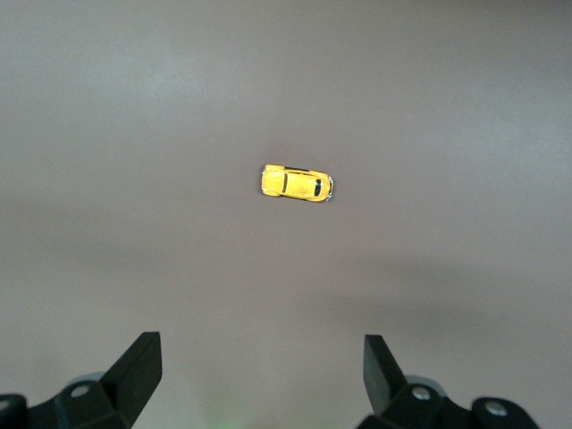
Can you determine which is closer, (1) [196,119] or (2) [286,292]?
(1) [196,119]

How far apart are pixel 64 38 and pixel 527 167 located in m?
0.743

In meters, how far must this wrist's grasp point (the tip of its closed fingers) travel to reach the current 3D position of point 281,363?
0.491

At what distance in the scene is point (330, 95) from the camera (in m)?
0.527

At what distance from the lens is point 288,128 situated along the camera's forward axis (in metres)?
0.539

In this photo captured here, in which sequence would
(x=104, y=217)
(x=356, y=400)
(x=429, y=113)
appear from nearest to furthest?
(x=429, y=113)
(x=104, y=217)
(x=356, y=400)

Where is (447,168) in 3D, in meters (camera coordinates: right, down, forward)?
(0.249, -0.074, 0.539)

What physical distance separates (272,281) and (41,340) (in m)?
0.439

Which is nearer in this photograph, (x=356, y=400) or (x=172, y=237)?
(x=172, y=237)

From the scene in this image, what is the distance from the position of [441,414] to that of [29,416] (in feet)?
0.396

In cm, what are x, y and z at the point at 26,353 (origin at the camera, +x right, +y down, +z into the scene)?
(-48.0, 25.2, 62.8)

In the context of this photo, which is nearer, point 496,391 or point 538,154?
point 538,154

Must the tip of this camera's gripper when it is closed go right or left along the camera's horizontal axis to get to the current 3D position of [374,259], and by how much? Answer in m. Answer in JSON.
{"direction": "right", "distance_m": 0.154}

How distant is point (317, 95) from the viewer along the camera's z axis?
0.528 meters

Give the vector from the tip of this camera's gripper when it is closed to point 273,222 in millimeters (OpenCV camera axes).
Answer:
(-14, -50, 403)

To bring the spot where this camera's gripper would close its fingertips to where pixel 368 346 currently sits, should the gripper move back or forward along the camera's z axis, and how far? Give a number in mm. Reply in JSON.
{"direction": "back", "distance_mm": 21}

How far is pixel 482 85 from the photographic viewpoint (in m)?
0.515

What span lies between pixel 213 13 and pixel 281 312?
48.5 cm

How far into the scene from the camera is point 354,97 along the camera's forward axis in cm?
52.6

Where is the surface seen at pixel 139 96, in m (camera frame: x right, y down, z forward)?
(-0.232, -0.188, 0.538)

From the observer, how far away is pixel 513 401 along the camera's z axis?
602 mm

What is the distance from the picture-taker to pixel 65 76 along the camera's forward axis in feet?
1.763

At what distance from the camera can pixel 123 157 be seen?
0.556 m

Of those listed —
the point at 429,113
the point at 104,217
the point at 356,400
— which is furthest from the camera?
the point at 356,400

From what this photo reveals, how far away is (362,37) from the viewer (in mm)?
510

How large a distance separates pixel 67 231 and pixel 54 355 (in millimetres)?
238

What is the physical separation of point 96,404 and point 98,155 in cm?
54.1
